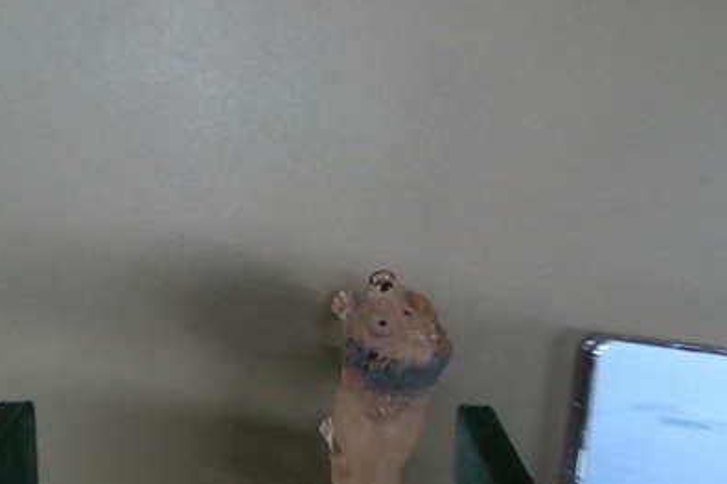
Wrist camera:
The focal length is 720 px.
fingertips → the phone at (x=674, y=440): 20 centimeters
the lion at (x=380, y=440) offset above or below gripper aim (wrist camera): down: 4 centimeters
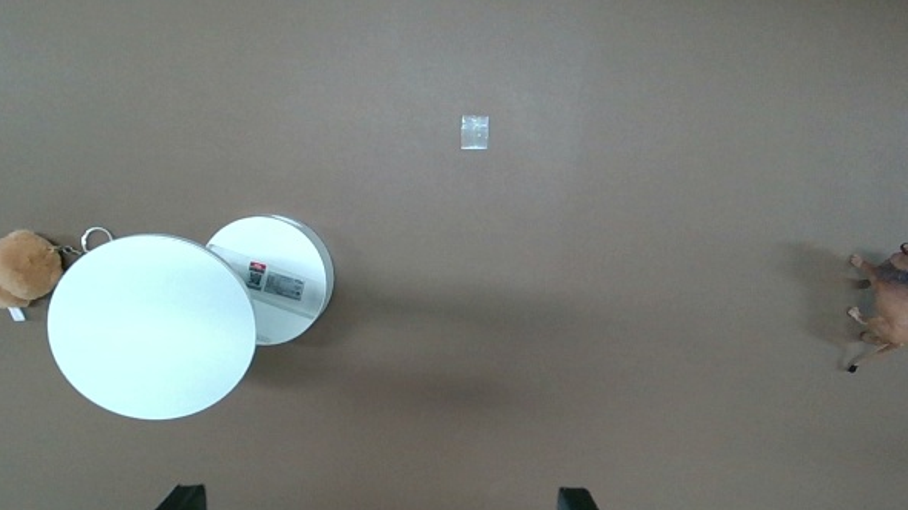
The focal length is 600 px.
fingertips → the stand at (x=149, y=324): 24 centimeters
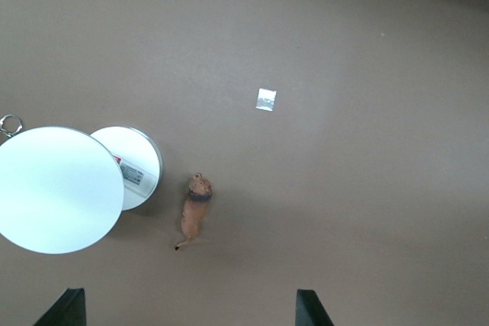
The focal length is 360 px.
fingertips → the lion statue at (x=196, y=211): 36 centimeters
